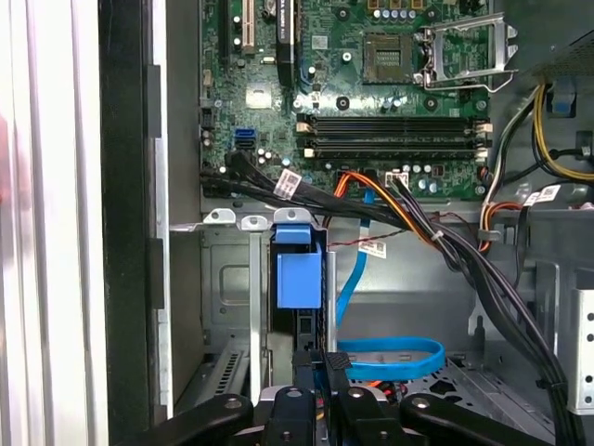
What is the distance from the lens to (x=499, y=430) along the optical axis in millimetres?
94

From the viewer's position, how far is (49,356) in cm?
33.9

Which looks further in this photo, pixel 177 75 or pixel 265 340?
pixel 177 75

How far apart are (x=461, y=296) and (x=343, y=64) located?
0.762 ft

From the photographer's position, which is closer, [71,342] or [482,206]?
[482,206]

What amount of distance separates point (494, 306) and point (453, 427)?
0.474 feet

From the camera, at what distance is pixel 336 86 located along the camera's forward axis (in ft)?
1.025

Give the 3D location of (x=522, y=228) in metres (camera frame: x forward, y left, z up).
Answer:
(0.253, -0.157, -0.001)

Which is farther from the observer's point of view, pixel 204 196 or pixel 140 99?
pixel 204 196

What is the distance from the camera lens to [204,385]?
263mm

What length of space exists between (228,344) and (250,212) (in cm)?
12.0

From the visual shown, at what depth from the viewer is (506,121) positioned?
12.70 inches

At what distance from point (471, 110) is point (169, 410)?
31.5cm

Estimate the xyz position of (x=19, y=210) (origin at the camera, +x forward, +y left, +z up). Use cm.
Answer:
(33.3, 25.2, 1.5)

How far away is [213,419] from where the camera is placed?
0.327 ft

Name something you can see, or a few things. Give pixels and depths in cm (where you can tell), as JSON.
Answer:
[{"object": "blue flat cable", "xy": [394, 371]}, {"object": "disk", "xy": [297, 278], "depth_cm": 17.5}]

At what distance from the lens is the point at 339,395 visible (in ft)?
0.381

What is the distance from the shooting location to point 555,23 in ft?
0.801
